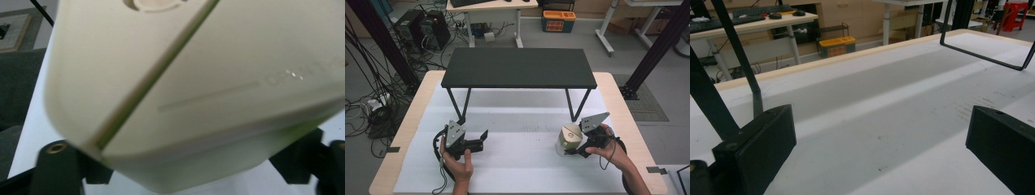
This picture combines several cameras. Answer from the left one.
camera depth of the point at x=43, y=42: 121 centimetres.
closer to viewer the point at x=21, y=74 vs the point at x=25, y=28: The point at x=21, y=74.
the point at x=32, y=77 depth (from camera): 53 centimetres.
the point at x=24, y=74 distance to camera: 54 centimetres.
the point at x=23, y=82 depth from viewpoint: 52 centimetres.
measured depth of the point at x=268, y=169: 18 centimetres.
